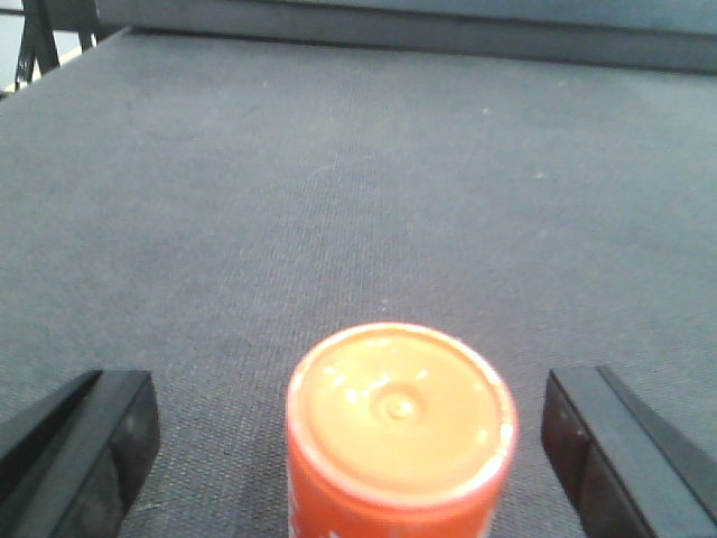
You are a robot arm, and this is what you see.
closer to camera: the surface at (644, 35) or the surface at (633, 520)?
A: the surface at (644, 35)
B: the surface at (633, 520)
B
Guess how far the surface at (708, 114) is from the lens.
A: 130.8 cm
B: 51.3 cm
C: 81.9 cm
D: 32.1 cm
B
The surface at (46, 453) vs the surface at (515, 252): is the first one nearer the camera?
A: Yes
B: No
A
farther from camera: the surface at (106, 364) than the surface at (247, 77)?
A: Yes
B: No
B
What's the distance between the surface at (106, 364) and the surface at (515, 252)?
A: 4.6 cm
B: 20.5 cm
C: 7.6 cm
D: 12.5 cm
B
